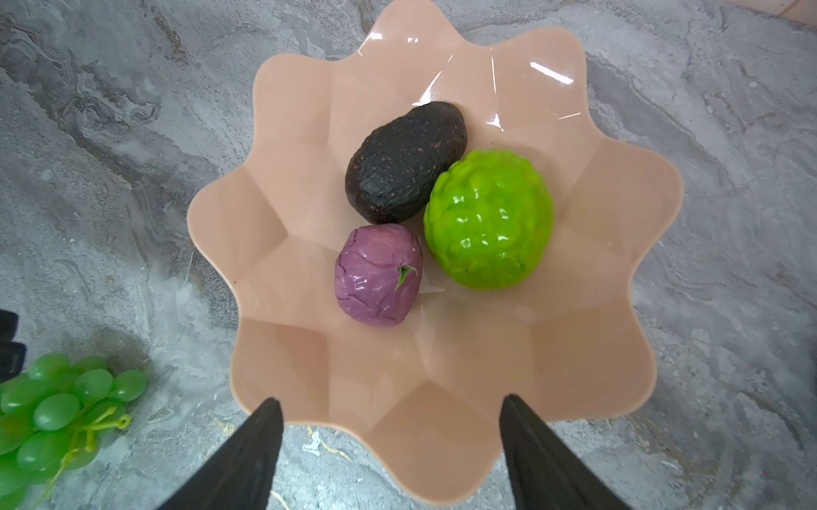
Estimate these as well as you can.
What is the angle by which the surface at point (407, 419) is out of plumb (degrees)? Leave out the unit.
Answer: 40
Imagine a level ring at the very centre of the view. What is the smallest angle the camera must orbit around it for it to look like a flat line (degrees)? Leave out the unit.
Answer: 78
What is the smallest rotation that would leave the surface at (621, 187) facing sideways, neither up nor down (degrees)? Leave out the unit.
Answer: 40
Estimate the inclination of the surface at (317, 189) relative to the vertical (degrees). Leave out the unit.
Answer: 58
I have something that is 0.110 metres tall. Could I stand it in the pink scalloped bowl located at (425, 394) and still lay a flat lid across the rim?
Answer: no
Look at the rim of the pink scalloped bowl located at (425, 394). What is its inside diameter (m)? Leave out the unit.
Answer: 0.235
